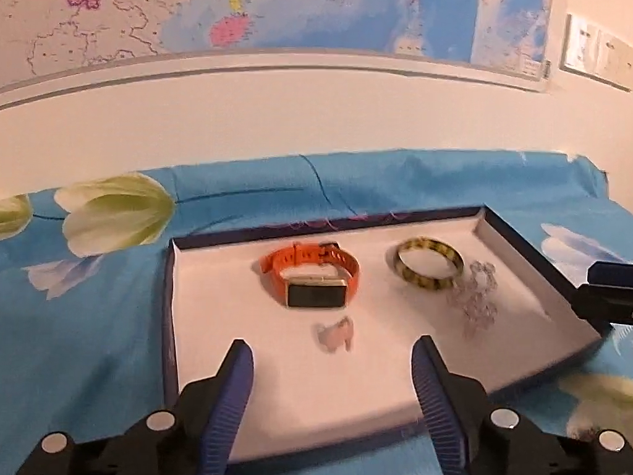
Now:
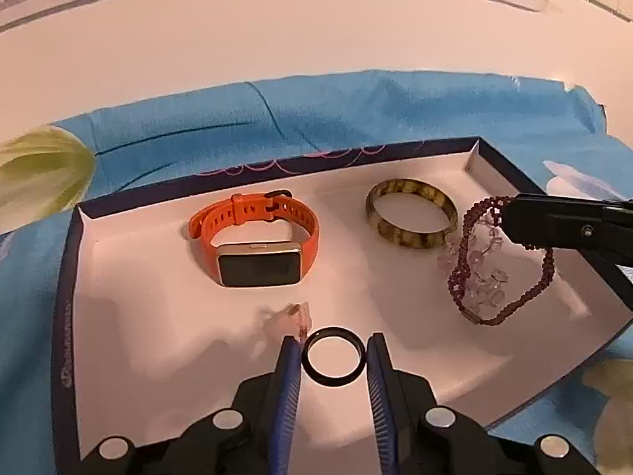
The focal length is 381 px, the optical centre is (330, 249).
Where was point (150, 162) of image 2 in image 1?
[221, 213]
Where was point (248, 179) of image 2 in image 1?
[305, 231]
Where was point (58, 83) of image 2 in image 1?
[147, 138]
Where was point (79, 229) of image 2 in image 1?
[172, 257]
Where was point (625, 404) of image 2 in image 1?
[596, 407]
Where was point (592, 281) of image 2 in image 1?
[570, 316]
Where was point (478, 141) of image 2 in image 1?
[484, 209]
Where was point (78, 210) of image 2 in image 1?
[172, 243]
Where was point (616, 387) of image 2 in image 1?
[588, 394]
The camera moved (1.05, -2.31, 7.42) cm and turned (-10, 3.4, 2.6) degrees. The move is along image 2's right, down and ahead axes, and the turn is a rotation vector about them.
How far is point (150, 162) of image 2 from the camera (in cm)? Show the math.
In image 1: (221, 213)
Lens distortion: too large to triangulate
Depth by eye ≈ 27.4 cm
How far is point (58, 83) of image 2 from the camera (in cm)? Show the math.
In image 1: (147, 138)
Lens distortion: too large to triangulate
Depth by eye ≈ 21.8 cm
